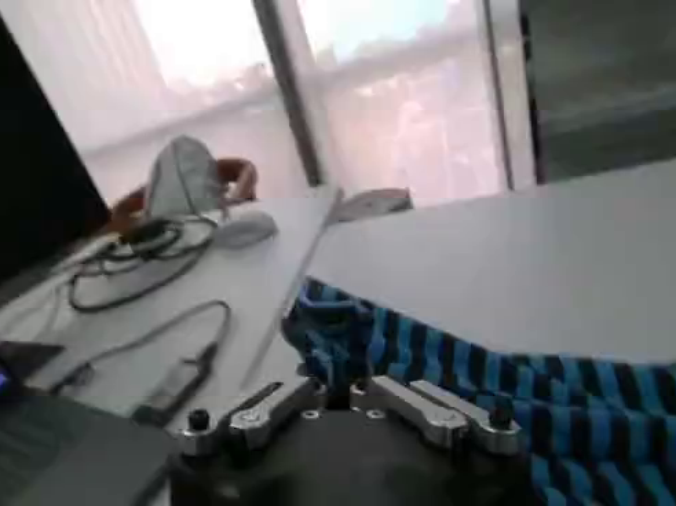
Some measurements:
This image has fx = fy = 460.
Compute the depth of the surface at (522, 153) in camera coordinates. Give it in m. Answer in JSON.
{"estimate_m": 1.063}
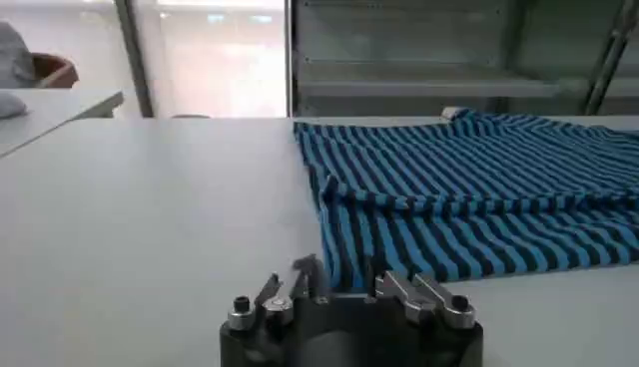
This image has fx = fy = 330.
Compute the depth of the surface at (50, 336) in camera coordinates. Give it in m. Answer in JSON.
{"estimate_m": 0.174}
